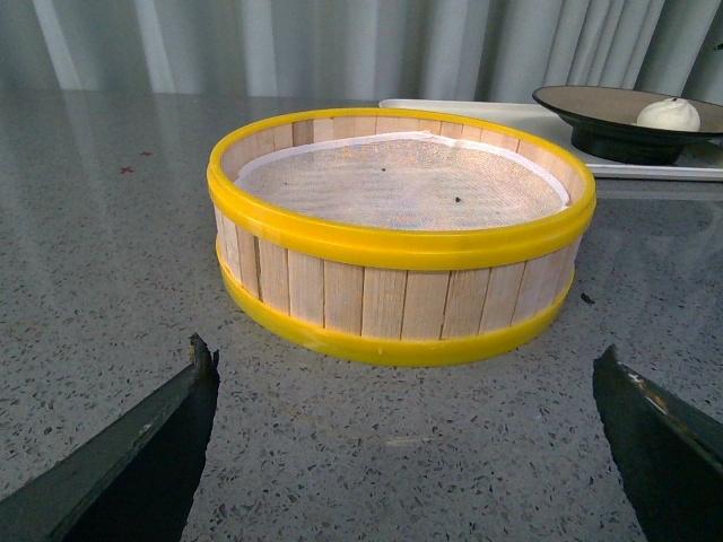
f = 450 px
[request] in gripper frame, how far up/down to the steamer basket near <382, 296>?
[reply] Down: 32 mm
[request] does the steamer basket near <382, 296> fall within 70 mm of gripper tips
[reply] No
